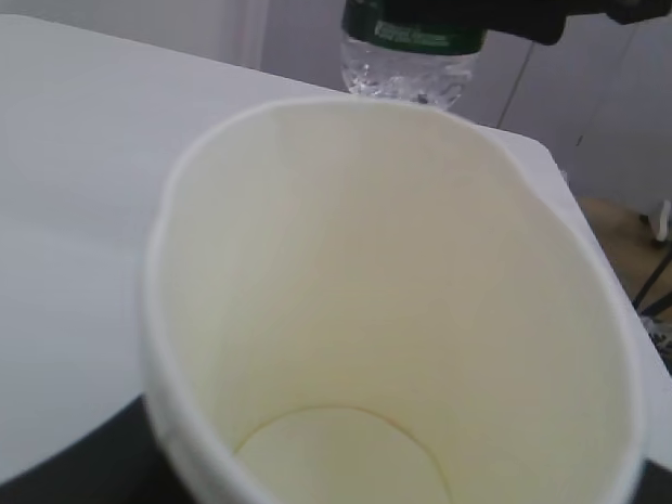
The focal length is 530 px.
camera depth of the spot at pixel (x=662, y=42)	60.9 inches
Euclidean the spot at pixel (x=42, y=354)–the spot at pixel (x=225, y=44)	47.2 inches
the spot at pixel (x=11, y=343) range from camera	9.0 inches
line length the spot at pixel (x=556, y=171) to the spot at pixel (x=12, y=104)	18.4 inches
the spot at pixel (x=42, y=354) distance from lens	9.0 inches
